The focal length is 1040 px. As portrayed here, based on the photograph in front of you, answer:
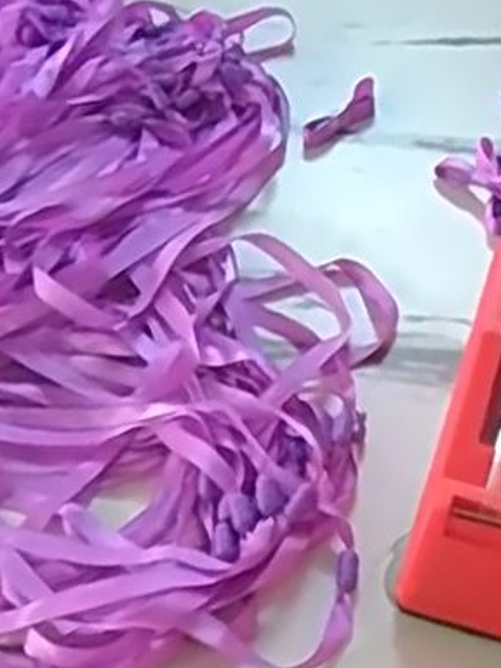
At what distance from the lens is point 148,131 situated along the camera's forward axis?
58.3 cm

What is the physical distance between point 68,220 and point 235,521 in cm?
18.9

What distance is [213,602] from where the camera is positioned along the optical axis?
373mm

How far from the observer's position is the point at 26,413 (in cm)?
45.6

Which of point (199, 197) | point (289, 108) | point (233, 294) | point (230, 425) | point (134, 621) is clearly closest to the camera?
point (134, 621)

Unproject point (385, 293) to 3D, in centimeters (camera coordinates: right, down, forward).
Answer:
(6.5, -2.0, 49.8)

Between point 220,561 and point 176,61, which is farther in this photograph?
point 176,61

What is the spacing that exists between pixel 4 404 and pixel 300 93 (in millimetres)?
273

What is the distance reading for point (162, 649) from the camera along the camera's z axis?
1.214ft

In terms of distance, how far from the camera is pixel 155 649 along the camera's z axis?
0.369 metres

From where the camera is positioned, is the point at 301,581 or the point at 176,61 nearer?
the point at 301,581

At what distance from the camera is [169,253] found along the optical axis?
0.506 m

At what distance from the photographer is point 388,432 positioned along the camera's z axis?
0.446 metres

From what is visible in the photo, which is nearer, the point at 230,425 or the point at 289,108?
the point at 230,425

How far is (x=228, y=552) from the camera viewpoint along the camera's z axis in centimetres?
39.4

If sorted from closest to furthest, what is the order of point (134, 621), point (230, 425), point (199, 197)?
point (134, 621) < point (230, 425) < point (199, 197)

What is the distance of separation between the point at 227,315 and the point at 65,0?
0.284 meters

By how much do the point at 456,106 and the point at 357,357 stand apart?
20.9 cm

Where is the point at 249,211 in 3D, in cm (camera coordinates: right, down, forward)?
(0.0, -6.4, 55.1)

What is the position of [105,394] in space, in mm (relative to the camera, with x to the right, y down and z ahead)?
(-63, 26, 458)

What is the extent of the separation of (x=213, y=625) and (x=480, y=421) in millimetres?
121

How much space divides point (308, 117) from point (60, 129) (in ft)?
0.455

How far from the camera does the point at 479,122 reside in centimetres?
59.9
